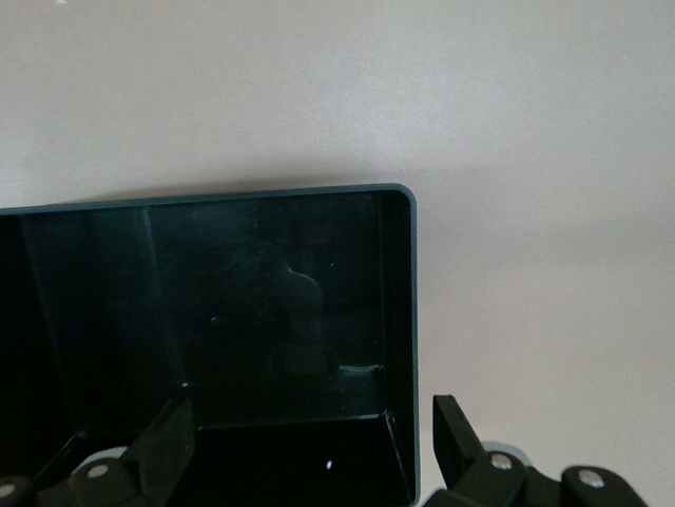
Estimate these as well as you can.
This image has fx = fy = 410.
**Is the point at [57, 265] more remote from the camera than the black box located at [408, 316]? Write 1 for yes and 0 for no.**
1

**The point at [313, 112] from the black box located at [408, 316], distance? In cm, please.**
about 18.0 cm

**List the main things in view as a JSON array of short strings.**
["black container", "two gripper fingers", "pale surface"]

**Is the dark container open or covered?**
Open, with no lid on

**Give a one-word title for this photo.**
Gripper

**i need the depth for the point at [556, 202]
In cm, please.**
about 35.5 cm

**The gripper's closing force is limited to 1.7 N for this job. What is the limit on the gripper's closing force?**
The gripper's closing force is limited to 1.7 N.

